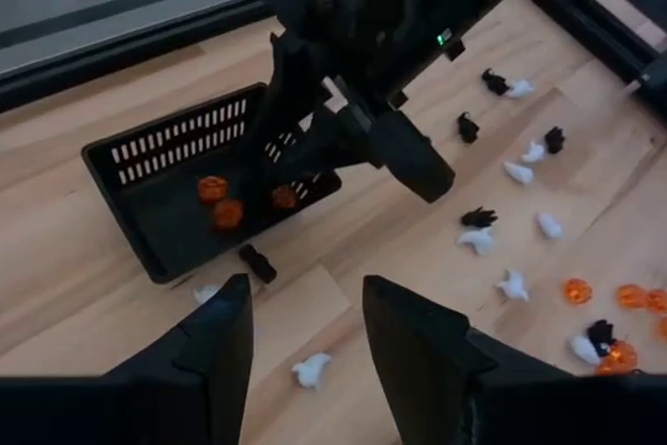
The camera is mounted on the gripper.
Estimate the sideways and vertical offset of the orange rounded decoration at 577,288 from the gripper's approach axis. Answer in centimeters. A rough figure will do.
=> Right 27 centimeters and down 13 centimeters
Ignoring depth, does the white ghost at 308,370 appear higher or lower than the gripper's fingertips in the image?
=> Lower
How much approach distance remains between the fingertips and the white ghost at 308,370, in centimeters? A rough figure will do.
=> Approx. 14 centimeters
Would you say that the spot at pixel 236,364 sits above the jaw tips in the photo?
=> No
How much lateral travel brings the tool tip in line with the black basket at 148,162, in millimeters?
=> Left 114 millimeters
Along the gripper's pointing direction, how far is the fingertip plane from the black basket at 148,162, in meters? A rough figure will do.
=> Approx. 0.22 meters
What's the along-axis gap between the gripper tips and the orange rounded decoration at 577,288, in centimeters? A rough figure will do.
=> Approx. 24 centimeters
